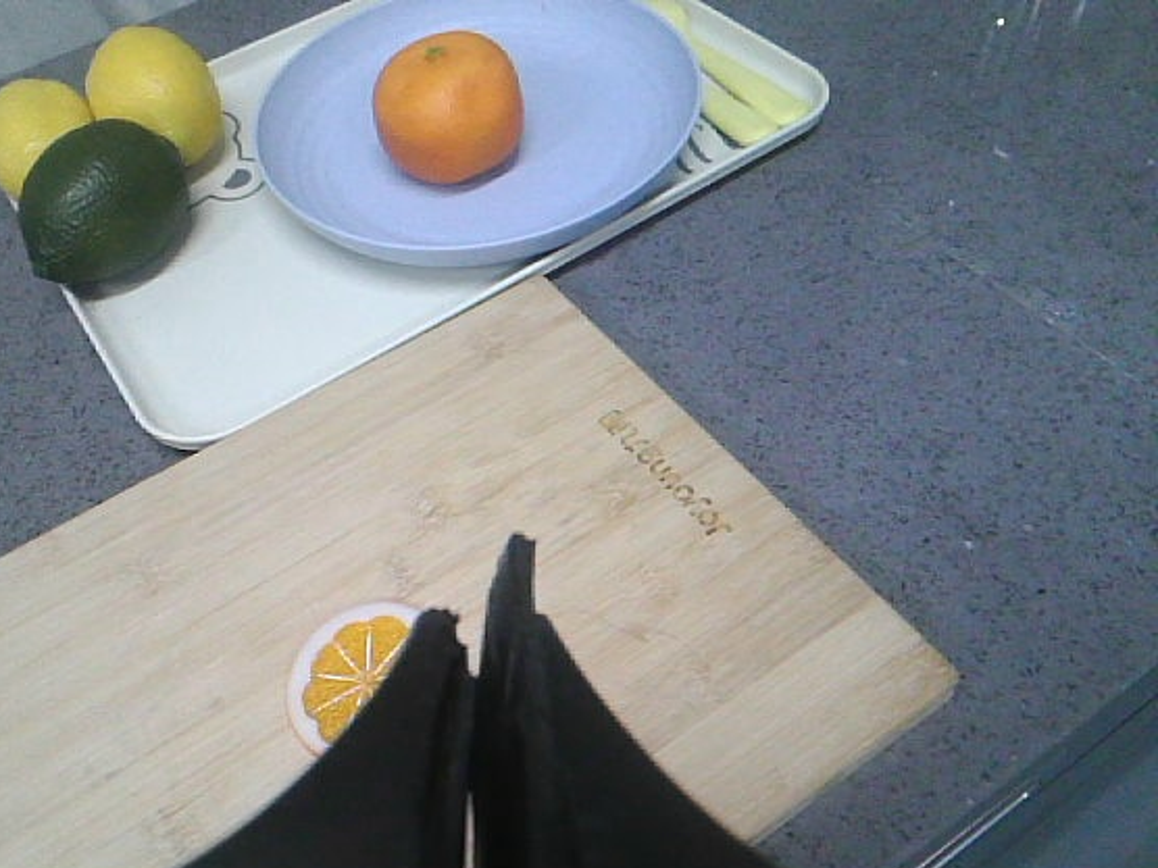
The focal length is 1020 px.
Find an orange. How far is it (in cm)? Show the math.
Position in the image: (446, 103)
Edge pixels: (378, 125), (520, 90)
Size in pixels = √((520 - 378)² + (125 - 90)²) = 146 px
Physical size ≈ 6.8 cm
Depth = focal length × physical size / size in pixels = 1020 × 6.8 / 146 = 47.5 cm
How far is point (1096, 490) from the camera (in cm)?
37.5
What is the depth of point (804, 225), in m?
0.476
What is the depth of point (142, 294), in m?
0.492
